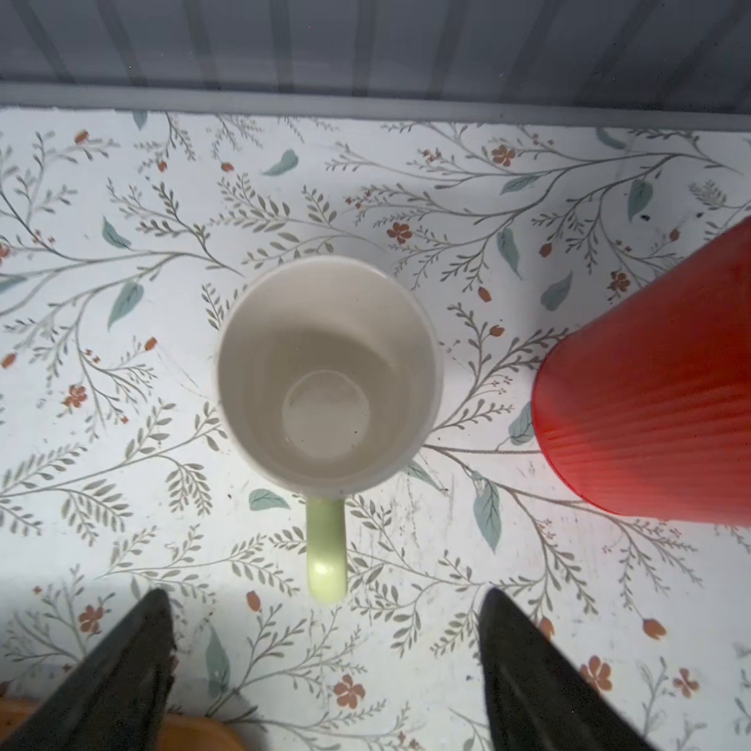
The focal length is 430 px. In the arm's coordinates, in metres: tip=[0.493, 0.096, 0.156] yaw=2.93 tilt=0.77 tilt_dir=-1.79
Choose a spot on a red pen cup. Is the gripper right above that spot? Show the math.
Red pen cup: at (727, 406)
Where the gripper would land: (322, 575)
Error right in the picture: about 0.129 m
Error up in the picture: about 0.048 m
Picture right, in the arm's axes = (cos(yaw), sin(yaw)) = (cos(2.93), sin(2.93)) = (-0.978, 0.210)
Picture up, in the arm's axes = (-sin(yaw), cos(yaw)) = (-0.210, -0.978)
Move = error right * picture right + error up * picture up = 0.129 * (-0.978, 0.210) + 0.048 * (-0.210, -0.978) = (-0.136, -0.020) m
New position = tip + move = (0.493, 0.096) + (-0.136, -0.020) = (0.357, 0.076) m
Distance to move = sqrt((-0.136)^2 + (-0.020)^2) = 0.137 m
Lined up (within 0.02 m)? 0.137 >= 0.02, so no
